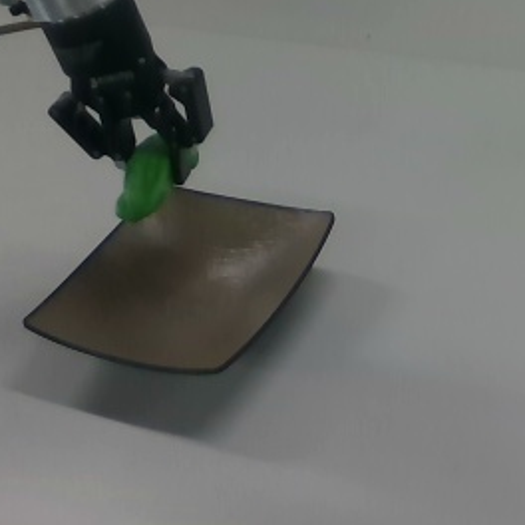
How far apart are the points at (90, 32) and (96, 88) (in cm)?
6.9
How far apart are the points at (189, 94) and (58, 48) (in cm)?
10.8
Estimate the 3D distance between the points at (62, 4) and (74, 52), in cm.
4.4
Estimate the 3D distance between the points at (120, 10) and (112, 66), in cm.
4.4
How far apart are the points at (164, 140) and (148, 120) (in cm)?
2.4
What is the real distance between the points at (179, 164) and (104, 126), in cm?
7.0
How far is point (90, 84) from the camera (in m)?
0.992
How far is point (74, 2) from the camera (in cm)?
92.0
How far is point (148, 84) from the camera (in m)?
0.981
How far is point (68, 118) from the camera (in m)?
1.012
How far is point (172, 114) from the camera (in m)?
1.015
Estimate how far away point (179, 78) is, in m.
0.978
